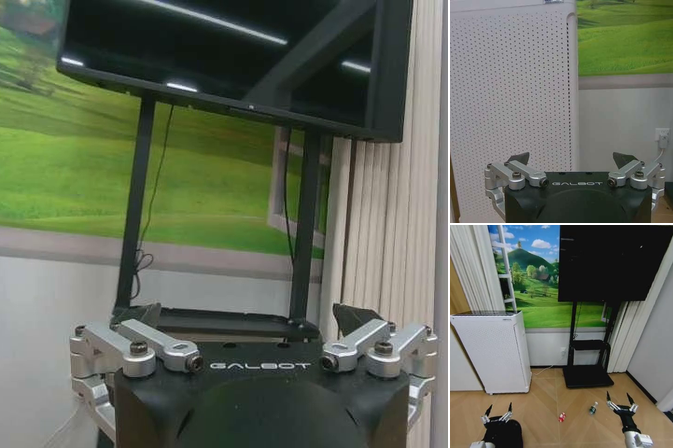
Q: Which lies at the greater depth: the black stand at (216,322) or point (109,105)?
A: Point (109,105)
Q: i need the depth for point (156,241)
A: ~1142 millimetres
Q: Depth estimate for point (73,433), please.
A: ~1067 millimetres
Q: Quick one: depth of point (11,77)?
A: ~1073 millimetres
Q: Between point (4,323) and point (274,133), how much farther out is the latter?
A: ~189 millimetres
